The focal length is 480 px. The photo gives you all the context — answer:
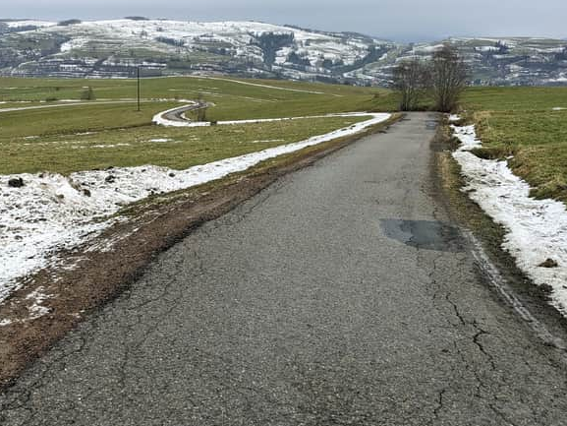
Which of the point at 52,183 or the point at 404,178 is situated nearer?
the point at 52,183

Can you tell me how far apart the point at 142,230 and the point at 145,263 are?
2.43m

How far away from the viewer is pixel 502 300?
802 cm

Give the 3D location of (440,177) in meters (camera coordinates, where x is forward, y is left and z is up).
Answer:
(19.37, -6.20, 1.41)

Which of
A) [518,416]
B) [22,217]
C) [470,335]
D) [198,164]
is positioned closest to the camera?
[518,416]

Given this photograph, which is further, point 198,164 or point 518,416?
point 198,164

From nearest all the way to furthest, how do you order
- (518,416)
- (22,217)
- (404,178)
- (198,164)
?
(518,416)
(22,217)
(404,178)
(198,164)

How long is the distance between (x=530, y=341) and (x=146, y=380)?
5049 millimetres

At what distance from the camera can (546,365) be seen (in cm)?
608

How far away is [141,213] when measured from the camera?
13230 millimetres

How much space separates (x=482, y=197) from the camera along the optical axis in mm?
15865

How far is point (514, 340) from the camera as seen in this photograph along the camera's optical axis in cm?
668

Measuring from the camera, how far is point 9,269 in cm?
864

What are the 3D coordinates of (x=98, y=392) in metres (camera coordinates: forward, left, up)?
(5.03, 1.99, -1.93)

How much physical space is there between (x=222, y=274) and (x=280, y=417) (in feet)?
13.6

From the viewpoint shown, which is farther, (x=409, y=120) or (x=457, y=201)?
(x=409, y=120)

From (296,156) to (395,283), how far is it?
17.0 meters

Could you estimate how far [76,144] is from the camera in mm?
40146

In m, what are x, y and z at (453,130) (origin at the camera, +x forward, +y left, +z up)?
(42.07, -14.55, 7.11)

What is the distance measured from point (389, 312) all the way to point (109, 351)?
4.06 meters

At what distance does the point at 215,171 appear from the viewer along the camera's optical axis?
21.2m

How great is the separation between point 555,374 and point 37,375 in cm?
605

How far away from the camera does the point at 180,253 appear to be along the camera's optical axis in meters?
9.76
